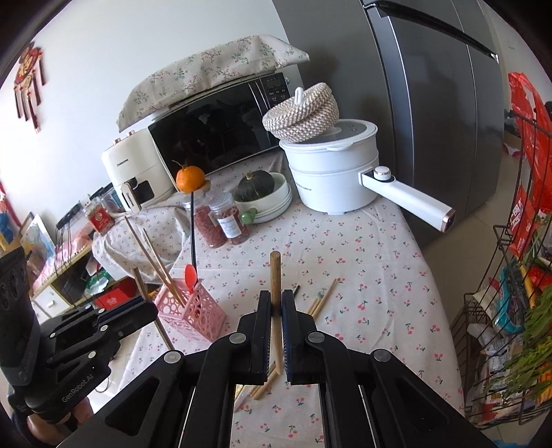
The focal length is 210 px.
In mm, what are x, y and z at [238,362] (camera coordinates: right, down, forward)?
(-14, 44, 69)

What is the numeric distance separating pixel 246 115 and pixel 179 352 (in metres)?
0.655

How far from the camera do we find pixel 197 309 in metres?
0.300

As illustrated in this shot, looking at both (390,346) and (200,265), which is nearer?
(390,346)

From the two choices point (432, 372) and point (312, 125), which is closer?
point (432, 372)

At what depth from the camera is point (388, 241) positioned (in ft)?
1.256

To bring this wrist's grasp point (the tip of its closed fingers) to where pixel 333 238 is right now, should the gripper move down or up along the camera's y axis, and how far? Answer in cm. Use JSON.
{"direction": "up", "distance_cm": 4.5}

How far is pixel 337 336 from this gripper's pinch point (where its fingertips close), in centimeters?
20.4

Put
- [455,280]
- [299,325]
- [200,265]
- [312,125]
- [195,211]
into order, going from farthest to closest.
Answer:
[455,280] → [200,265] → [195,211] → [312,125] → [299,325]

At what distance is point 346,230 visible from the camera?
444mm

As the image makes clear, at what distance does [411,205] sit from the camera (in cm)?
30.4

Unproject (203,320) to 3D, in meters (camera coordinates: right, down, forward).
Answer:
(-0.120, 0.127, 0.315)

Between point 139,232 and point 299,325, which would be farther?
point 139,232

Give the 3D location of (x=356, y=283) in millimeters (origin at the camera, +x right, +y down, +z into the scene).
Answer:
(136, 70, 342)

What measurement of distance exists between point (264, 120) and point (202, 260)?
0.364m

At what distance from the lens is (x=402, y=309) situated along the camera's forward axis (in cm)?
27.4

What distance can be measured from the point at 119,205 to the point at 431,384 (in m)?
1.073

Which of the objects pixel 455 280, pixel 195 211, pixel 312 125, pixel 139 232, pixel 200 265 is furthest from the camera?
pixel 139 232

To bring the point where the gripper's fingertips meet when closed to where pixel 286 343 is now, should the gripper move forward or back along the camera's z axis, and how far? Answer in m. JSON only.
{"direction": "back", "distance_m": 0.050}

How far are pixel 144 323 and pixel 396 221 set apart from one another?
47.0cm

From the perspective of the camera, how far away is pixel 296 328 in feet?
0.278

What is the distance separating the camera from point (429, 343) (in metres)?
0.214

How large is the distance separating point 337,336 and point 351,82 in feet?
2.183

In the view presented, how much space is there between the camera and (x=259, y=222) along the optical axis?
1.805 feet

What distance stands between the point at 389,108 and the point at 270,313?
1.861 feet

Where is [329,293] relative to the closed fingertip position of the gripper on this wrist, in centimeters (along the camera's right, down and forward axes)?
(8.7, 4.9, 21.6)

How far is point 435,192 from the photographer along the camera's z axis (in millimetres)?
509
